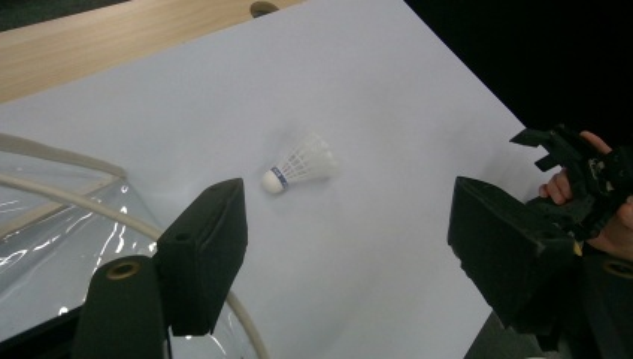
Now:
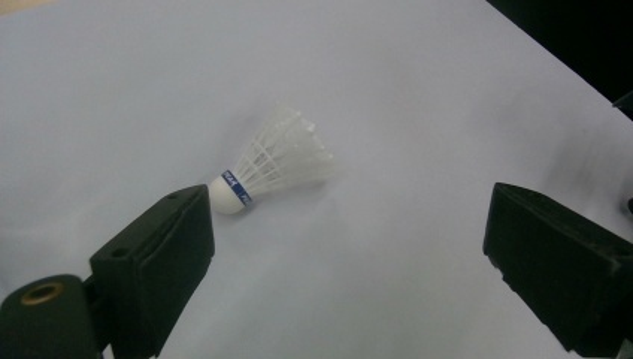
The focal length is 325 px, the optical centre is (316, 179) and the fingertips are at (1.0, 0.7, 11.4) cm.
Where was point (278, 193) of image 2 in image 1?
[301, 182]
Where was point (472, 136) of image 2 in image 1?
[430, 152]
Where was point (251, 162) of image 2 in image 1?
[290, 163]
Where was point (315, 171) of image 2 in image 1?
[326, 170]
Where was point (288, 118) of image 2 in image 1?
[313, 139]
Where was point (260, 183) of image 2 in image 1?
[294, 176]
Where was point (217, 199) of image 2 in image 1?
[268, 183]
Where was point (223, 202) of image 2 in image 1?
[272, 185]
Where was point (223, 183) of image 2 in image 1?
[272, 174]
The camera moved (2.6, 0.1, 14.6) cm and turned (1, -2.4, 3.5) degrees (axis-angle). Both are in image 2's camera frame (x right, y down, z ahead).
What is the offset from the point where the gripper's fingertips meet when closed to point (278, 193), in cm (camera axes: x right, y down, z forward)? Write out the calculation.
Same point in image 1: (301, 182)
Lens distortion: small
With the camera's turn undone = (301, 182) rotated by (-1, 2.4, -3.5) degrees = (315, 188)
Disparity in x = 315 - 278 = 37 px
Pixels from centre = 315 - 316 = -1 px
Depth = (focal length * move right - pixels from centre * move ahead) / disparity = (325 * 2.6 - (-1) * 14.6) / 37 = (845 - (-14.6)) / 37 = 859.6 / 37 = 23.2 cm
Right of the camera = (x - centre x) * depth / focal length = (278 - 316) * 23.2 / 325 = -2.7 cm
Down from the camera = (y - centre y) * depth / focal length = (193 - 179) * 23.2 / 325 = 1.0 cm
From the fingertips = (right, down, depth) - fingertips = (-2.7, 1.0, 23.2) - (1.0, 0.7, 11.4) = (-3.7, 0.3, 11.8) cm
Would the fingertips close on that exact spot? no
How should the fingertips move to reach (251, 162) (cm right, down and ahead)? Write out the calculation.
Same point in image 1: (290, 163)
Lens distortion: small
With the camera's turn undone = (290, 163) rotated by (-1, 2.4, -3.5) degrees = (303, 170)
Disparity in x = 303 - 251 = 52 px
Pixels from centre = 303 - 316 = -13 px
Depth = (focal length * move right - pixels from centre * move ahead) / disparity = (325 * 2.6 - (-13) * 14.6) / 52 = (845 - (-189.8)) / 52 = 1034.8 / 52 = 19.9 cm
Right of the camera = (x - centre x) * depth / focal length = (251 - 316) * 19.9 / 325 = -4.0 cm
Down from the camera = (y - centre y) * depth / focal length = (162 - 179) * 19.9 / 325 = -1.0 cm
From the fingertips = (right, down, depth) - fingertips = (-4.0, -1.0, 19.9) - (1.0, 0.7, 11.4) = (-5.0, -1.7, 8.5) cm
Would the fingertips close on that exact spot? no
